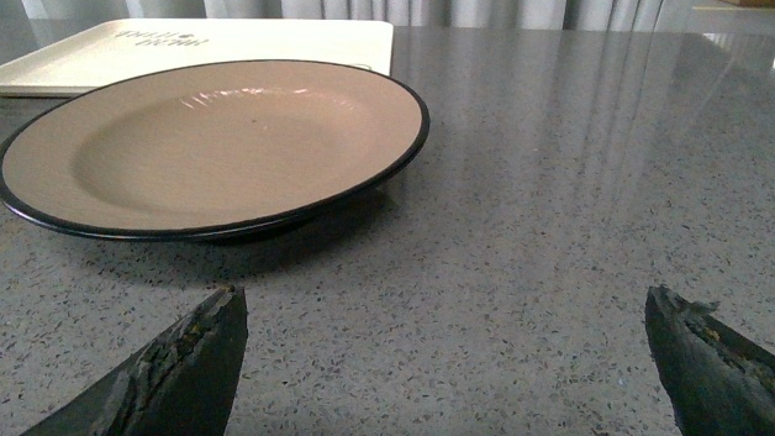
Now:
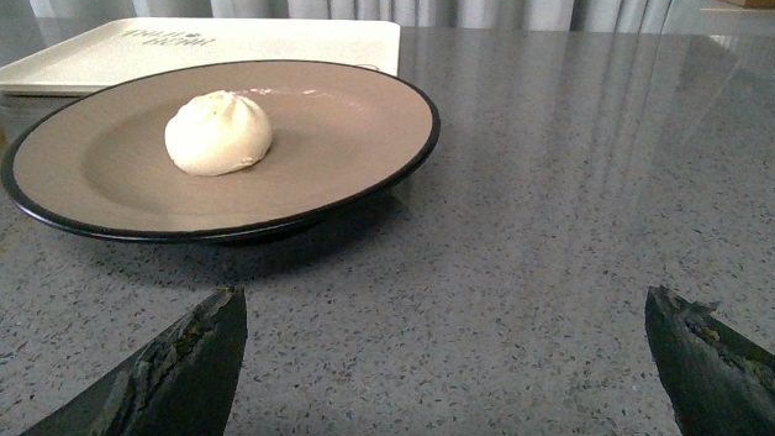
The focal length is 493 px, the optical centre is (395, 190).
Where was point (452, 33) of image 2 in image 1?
[445, 33]
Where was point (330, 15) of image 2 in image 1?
[323, 15]
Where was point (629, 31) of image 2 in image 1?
[622, 30]
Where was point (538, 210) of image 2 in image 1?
[528, 207]
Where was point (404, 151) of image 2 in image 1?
[393, 149]
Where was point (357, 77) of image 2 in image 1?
[348, 76]
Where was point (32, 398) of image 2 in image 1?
[21, 397]
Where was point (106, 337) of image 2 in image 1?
[96, 336]
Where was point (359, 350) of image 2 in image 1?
[348, 346]
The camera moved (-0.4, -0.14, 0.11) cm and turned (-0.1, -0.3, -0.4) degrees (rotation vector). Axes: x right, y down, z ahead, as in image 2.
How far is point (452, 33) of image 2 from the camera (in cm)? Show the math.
Same point in image 1: (445, 33)
Lens distortion: small
Corrected for the turn = (445, 33) rotated by (0.1, 0.3, 0.4) degrees = (449, 32)
Shift in x = 449 - 452 = -3 px, too small to triangulate
Depth by eye ≈ 63.2 cm
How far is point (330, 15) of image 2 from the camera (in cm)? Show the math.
Same point in image 1: (323, 15)
Lens distortion: small
Corrected for the turn = (323, 15) rotated by (0.1, 0.3, 0.4) degrees = (327, 14)
Shift in x = 327 - 330 = -3 px, too small to triangulate
Depth by eye ≈ 69.1 cm
